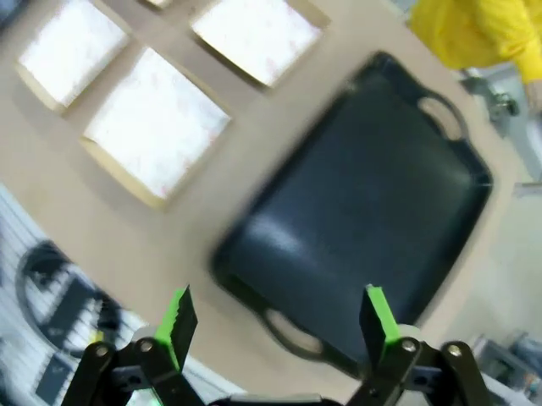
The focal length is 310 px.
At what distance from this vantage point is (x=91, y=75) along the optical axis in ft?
1.082

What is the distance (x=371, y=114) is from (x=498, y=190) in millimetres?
290

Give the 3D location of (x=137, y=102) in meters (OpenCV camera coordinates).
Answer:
(-0.168, -0.133, 0.343)

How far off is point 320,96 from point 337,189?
0.126m

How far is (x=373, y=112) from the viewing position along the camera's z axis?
39.3cm

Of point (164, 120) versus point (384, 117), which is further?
point (384, 117)

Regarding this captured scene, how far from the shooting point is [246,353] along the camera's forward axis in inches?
14.76

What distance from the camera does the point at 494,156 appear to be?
0.443m

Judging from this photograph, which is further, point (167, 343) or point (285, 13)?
point (285, 13)

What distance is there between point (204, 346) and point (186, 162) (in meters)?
0.235

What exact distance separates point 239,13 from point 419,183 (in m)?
0.348

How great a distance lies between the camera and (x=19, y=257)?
0.797 meters

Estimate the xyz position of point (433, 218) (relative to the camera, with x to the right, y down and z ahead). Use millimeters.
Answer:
(239, 14, 412)

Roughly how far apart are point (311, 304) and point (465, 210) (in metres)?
0.287

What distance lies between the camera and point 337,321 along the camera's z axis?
387 mm

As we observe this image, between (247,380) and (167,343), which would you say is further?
(247,380)

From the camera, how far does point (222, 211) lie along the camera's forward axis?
0.367 m

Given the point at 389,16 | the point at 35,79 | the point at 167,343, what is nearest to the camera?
the point at 167,343

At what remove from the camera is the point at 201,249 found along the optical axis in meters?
0.364

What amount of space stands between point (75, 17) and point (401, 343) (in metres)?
0.515

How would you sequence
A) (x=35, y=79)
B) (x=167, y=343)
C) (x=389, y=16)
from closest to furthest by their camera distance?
(x=167, y=343) < (x=35, y=79) < (x=389, y=16)

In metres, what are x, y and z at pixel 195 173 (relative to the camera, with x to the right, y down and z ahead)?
(-0.093, -0.043, 0.360)

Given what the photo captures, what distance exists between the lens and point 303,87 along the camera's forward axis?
0.380 m
